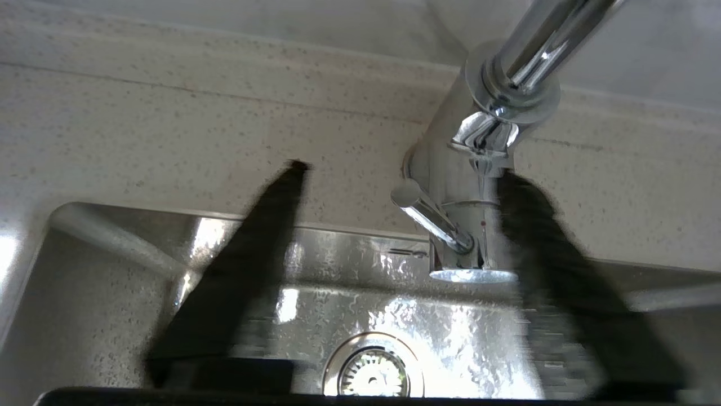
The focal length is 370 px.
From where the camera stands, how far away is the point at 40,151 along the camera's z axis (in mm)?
243

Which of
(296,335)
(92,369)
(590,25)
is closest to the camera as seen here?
(590,25)

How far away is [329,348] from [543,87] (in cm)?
36.1

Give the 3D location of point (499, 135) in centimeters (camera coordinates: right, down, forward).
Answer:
(7.6, -4.0, 19.9)

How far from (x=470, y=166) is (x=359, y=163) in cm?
9.6

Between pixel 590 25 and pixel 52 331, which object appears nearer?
pixel 590 25

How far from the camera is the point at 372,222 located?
269 millimetres

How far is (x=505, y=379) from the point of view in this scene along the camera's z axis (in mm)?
433

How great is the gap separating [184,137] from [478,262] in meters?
0.219

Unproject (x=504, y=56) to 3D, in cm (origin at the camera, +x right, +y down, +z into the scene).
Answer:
(6.8, -7.2, 17.3)

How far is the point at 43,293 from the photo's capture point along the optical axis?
22.7cm

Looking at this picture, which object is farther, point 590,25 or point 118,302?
point 118,302

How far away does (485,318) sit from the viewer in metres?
0.453

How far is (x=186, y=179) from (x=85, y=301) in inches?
4.75

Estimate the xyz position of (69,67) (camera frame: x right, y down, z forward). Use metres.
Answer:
(-0.209, -0.101, 0.260)

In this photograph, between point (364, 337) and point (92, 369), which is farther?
point (364, 337)

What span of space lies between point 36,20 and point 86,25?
0.031 metres

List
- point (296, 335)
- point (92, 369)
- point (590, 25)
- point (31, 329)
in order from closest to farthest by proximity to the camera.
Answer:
point (590, 25) < point (31, 329) < point (92, 369) < point (296, 335)

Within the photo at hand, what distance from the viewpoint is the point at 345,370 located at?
42.5 cm

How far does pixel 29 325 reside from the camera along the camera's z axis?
0.220 metres

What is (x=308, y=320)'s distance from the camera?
1.443ft

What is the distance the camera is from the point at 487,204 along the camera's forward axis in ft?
0.667

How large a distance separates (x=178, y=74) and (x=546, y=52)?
24.2 centimetres
